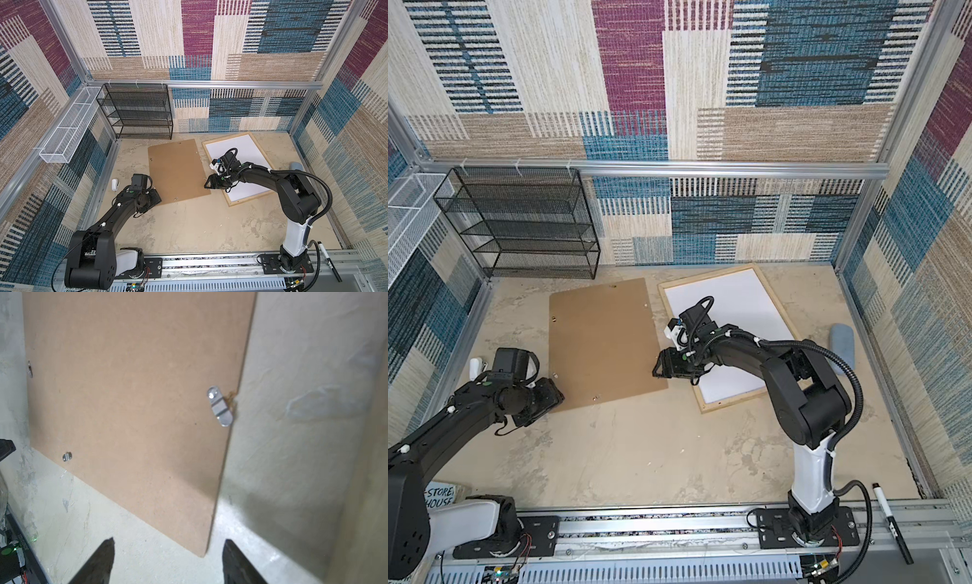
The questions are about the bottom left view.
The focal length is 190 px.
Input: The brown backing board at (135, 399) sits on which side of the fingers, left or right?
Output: left
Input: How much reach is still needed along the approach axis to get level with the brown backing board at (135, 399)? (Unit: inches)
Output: about 3.3 inches
